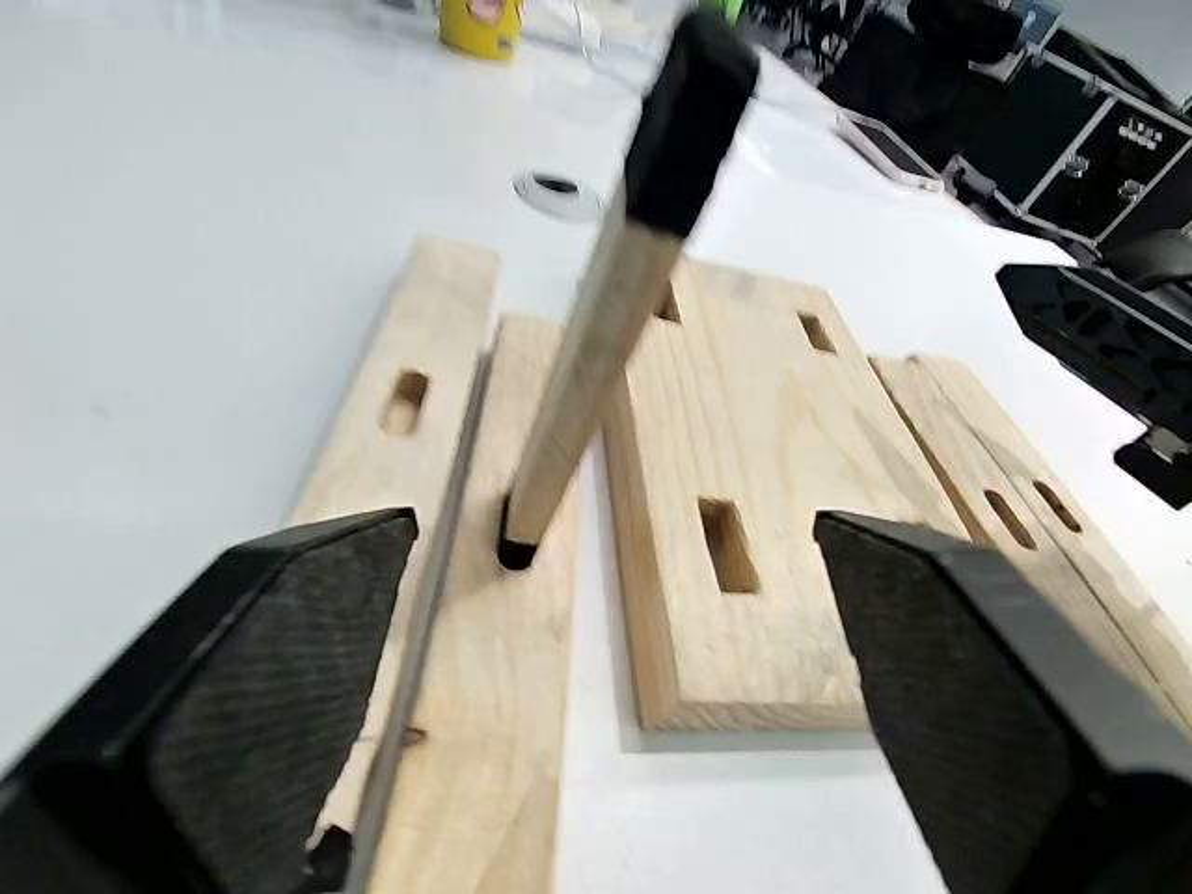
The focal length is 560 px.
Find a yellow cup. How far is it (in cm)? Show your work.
Position in the image: (481, 28)
Edges: (440, 29), (518, 29)
Apparent size = 518 - 440 = 78 px
Physical size ≈ 6.7 cm
Distance = focal length · physical size / apparent size = 560 · 6.7 / 78 = 48.1 cm
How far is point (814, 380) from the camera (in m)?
0.26
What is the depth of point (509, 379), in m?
0.20
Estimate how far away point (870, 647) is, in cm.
8.0
